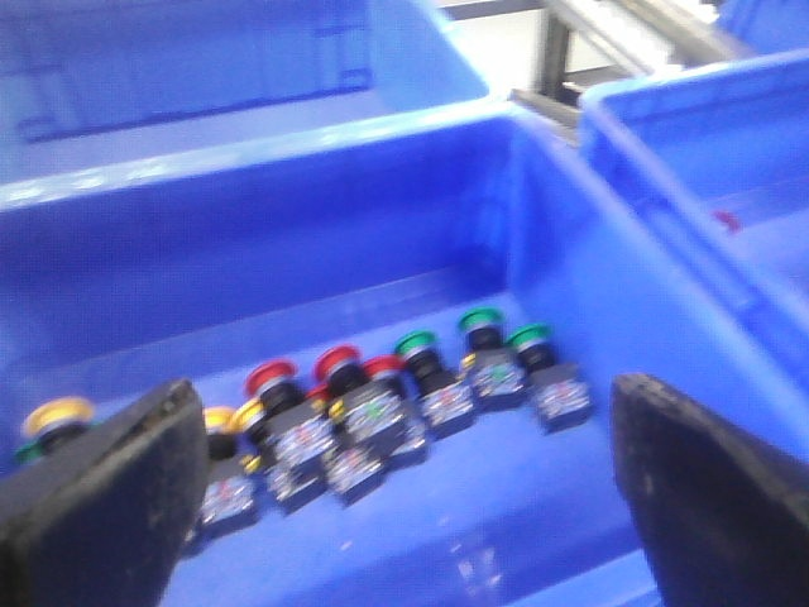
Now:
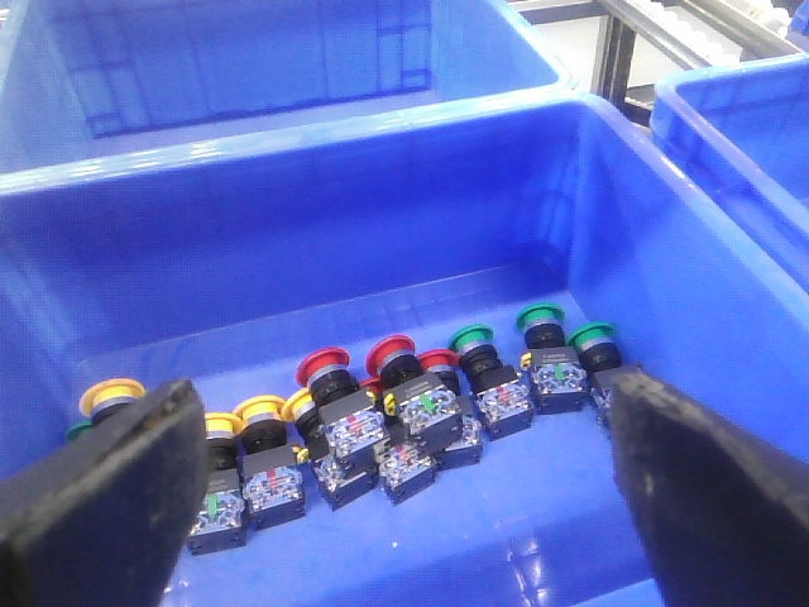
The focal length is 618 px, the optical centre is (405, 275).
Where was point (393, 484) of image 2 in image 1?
[343, 489]
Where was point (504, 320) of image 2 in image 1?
[448, 323]
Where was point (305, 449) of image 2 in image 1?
[256, 459]
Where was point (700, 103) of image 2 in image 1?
[624, 113]
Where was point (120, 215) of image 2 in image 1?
[59, 237]
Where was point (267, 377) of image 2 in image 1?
[217, 386]
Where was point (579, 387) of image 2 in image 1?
[517, 387]
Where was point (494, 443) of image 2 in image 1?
[439, 443]
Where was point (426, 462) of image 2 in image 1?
[374, 465]
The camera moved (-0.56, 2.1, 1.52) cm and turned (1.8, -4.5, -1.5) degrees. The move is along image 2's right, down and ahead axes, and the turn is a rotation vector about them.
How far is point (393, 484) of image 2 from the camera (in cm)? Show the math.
Match in image 1: (343, 489)
Lens distortion: small
Without the rotation = (343, 489) rotated by (-1.8, 4.5, 1.5) degrees = (385, 509)
Shift in y = 509 - 484 = 25 px
Pixels from centre = 509 - 275 = 234 px
Depth = (focal length * move down - pixels from centre * move ahead) / shift = (618 * 2.1 - 234 * 1.52) / 25 = (1297.8 - 355.68) / 25 = 942.12 / 25 = 37.7 cm
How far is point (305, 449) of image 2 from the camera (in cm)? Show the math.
Match in image 1: (256, 459)
Lens distortion: small
Without the rotation = (256, 459) rotated by (-1.8, 4.5, 1.5) degrees = (300, 474)
Shift in y = 474 - 449 = 25 px
Pixels from centre = 474 - 275 = 199 px
Depth = (focal length * move down - pixels from centre * move ahead) / shift = (618 * 2.1 - 199 * 1.52) / 25 = (1297.8 - 302.48) / 25 = 995.32 / 25 = 39.8 cm
